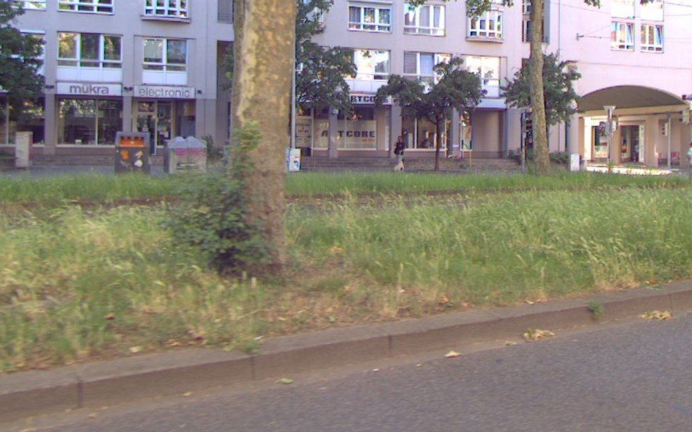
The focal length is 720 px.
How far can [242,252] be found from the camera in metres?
5.89

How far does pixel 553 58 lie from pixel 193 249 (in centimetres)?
4134

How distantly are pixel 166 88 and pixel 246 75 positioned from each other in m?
32.0

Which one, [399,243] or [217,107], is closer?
[399,243]

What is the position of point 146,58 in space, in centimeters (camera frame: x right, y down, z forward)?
(-1015, -771, 3633)

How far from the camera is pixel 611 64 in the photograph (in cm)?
4582

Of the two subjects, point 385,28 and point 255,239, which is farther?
point 385,28

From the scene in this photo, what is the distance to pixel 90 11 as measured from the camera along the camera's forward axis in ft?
115

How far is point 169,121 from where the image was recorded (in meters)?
39.1

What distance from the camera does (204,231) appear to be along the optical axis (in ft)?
19.7

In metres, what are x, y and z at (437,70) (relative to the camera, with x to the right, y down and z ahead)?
(4.62, -7.02, 35.71)

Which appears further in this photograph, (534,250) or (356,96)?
(356,96)

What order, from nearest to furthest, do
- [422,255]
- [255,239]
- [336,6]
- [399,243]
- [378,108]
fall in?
[255,239]
[422,255]
[399,243]
[336,6]
[378,108]

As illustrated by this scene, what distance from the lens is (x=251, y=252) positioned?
231 inches

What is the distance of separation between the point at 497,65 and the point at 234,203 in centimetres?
3893

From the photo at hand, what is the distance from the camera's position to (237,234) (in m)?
6.03

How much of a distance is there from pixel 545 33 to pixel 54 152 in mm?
29177

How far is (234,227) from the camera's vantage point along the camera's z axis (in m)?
6.01

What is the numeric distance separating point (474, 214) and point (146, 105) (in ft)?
118

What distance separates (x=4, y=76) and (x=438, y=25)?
77.7 ft

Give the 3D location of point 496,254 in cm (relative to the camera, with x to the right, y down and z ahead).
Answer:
(152, 37, 738)

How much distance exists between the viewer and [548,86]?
1469 inches

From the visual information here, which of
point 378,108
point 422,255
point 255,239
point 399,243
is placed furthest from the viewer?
point 378,108
